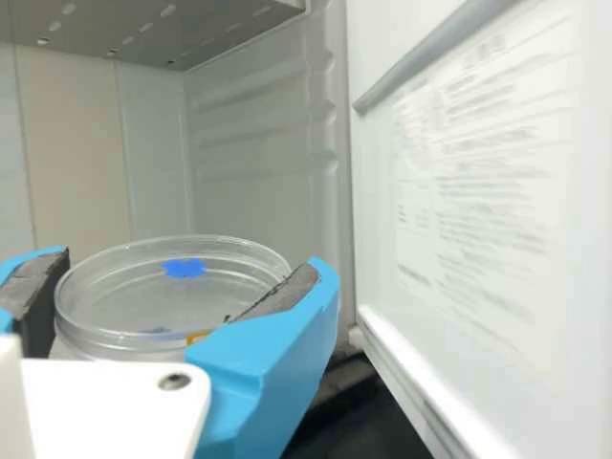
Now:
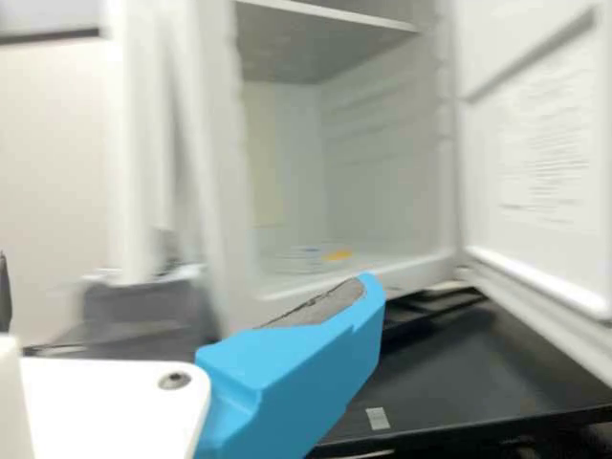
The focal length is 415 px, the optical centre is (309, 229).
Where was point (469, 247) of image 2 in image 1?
[359, 306]
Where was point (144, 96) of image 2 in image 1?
out of view
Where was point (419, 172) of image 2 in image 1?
[301, 198]
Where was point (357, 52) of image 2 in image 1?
[224, 28]
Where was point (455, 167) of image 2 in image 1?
[345, 197]
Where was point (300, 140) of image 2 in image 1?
[159, 141]
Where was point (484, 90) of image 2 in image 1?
[380, 95]
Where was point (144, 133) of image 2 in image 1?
out of view
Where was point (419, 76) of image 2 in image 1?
[303, 70]
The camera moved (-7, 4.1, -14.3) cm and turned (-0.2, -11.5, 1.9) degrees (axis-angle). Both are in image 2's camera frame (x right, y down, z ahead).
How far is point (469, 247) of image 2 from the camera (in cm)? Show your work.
In image 1: (359, 306)
Lens distortion: small
Corrected for the turn = (359, 306) rotated by (0.2, 11.5, -1.9) degrees = (449, 305)
Parallax in y = 305 - 247 = 58 px
Pixels from centre = 305 - 229 = 76 px
Depth = (focal length * move down - pixels from centre * move ahead) / parallax = (415 * 4.1 - 76 * (-14.3)) / 58 = (1701.5 - (-1086.8)) / 58 = 2788.3 / 58 = 48.1 cm
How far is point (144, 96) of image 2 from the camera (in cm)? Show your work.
In image 1: out of view, so can't triangulate
Depth by eye ~ 36.2 cm
